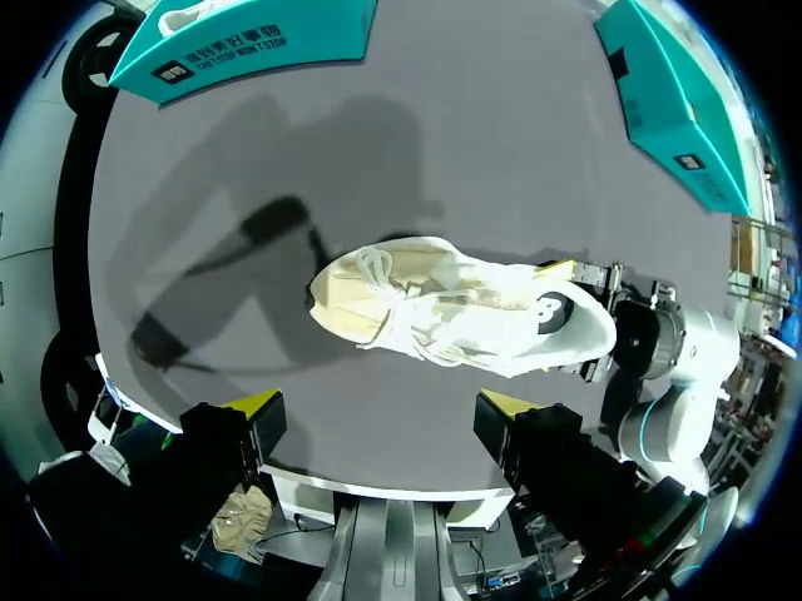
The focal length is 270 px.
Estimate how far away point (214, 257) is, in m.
0.28
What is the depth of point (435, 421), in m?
0.32
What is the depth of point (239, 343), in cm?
30.9
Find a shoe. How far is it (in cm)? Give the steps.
Location: (414, 297)
Edge pixels: (450, 366), (474, 259)
Size in pixels = √((474 − 450)² + (366 − 259)²) = 110 px
Actual size ≈ 8.8 cm
Distance = focal length × actual size ÷ size in pixels = 270 × 8.8 ÷ 110 = 21.6 cm
